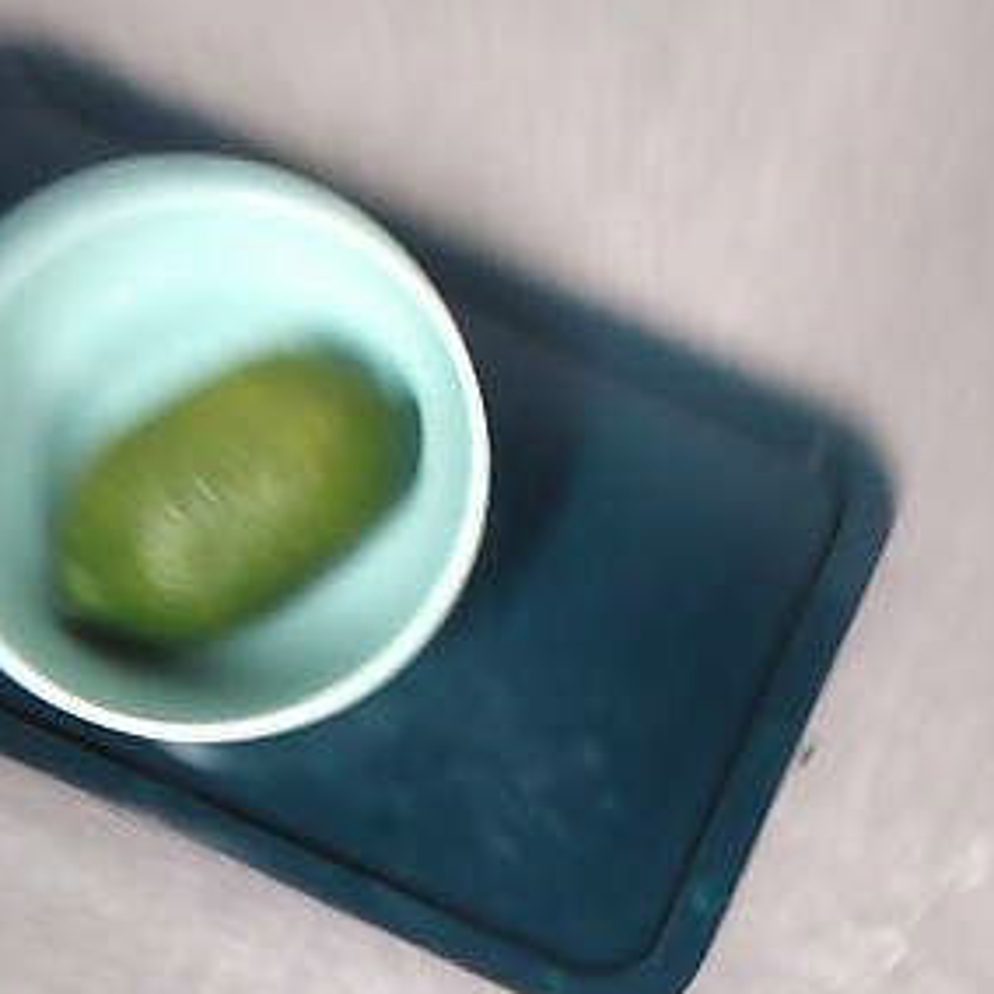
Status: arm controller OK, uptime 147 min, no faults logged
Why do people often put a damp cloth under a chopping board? It stops the board from sliding around while they cut.
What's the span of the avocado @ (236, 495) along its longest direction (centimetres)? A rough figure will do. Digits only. 8
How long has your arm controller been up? It has been up for 147 minutes.
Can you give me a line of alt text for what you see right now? A blurry top-down view of a green fruit in a pale teal bowl, set on a dark blue tray.
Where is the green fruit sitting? It's inside the pale teal bowl.
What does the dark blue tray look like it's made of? Probably smooth plastic
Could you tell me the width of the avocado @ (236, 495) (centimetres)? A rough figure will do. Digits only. 5
